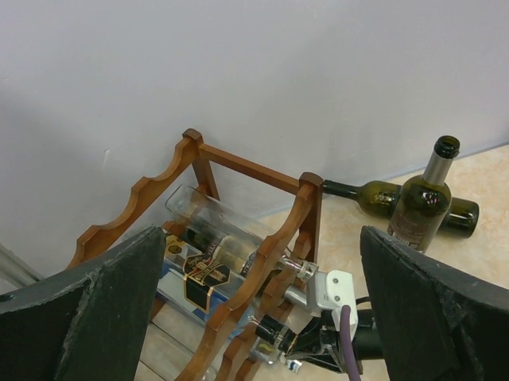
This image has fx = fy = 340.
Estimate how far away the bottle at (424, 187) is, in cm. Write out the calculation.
Actual span ≈ 6.7 cm
Endpoints: (409, 178), (450, 202)
Apparent span = √((450 − 409)² + (202 − 178)²) = 48 px
Depth = focal length × actual span ÷ apparent span = 340 × 6.7 ÷ 48 = 47.5 cm
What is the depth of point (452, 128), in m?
0.746
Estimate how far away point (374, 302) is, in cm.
13.1
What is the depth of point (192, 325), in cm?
56.9
